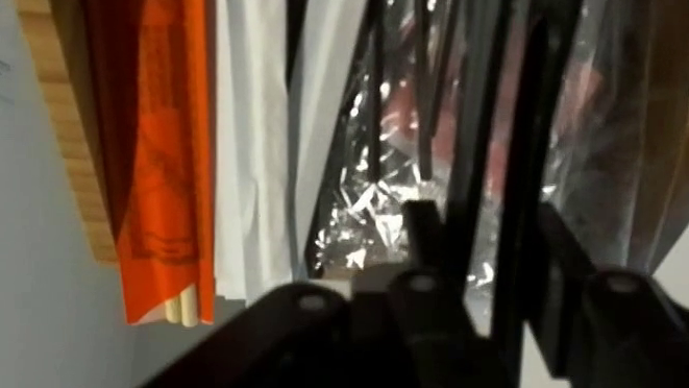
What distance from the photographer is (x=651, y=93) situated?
0.191 meters

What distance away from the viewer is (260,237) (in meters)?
0.223

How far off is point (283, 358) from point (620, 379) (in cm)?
4.7

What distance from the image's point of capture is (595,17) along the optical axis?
0.609ft

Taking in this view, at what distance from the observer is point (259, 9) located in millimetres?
181

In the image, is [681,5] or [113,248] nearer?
[681,5]

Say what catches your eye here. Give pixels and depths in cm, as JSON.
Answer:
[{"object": "orange chopstick packet", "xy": [155, 188], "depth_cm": 21.2}]

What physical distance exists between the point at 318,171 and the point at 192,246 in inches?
1.87

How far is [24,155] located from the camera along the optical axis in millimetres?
713

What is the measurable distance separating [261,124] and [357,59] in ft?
0.101

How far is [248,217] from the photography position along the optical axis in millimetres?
219

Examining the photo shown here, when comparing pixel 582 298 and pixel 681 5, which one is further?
pixel 681 5

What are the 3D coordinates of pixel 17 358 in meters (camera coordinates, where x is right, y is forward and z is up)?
(-0.307, 0.719, -0.154)

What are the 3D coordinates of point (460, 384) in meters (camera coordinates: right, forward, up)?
(0.014, 0.095, -0.023)

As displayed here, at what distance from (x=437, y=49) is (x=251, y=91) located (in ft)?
0.164

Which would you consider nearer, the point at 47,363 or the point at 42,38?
the point at 42,38

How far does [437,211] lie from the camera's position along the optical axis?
0.523 ft

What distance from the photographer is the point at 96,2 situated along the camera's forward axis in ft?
0.574
